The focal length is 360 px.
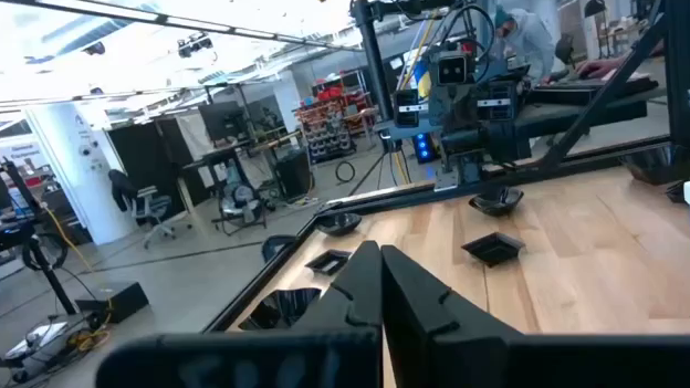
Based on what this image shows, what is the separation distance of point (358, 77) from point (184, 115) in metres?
2.305

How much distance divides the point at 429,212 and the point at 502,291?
237mm

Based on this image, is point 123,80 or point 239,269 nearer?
point 239,269

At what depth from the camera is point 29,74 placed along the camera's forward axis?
4.090 m

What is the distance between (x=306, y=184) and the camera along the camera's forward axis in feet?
14.710

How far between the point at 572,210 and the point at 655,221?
0.085 meters

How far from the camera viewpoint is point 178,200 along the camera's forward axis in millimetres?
4732

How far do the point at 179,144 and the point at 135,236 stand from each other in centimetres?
170.4

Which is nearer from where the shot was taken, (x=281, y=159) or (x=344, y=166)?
(x=281, y=159)

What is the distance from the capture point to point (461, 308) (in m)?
0.066

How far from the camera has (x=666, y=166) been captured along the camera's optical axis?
0.444m

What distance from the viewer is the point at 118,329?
9.032 feet

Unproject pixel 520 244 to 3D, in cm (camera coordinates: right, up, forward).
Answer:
(20.1, -5.8, 40.5)

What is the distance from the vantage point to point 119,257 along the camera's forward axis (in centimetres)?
442.8

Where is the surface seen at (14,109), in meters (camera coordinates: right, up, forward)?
(-3.722, 0.948, 4.075)

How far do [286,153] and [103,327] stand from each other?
8.916ft

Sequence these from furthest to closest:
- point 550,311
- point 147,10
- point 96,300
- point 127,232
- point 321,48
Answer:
point 127,232 → point 321,48 → point 147,10 → point 96,300 → point 550,311

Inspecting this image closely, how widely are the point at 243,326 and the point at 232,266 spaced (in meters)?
2.768

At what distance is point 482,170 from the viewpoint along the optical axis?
66.0cm

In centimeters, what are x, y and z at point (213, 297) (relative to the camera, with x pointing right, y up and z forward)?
(-97.2, -77.1, 265.7)

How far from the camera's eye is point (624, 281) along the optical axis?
304mm

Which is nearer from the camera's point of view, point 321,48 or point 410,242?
point 410,242

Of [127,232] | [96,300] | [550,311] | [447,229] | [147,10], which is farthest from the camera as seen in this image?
[127,232]
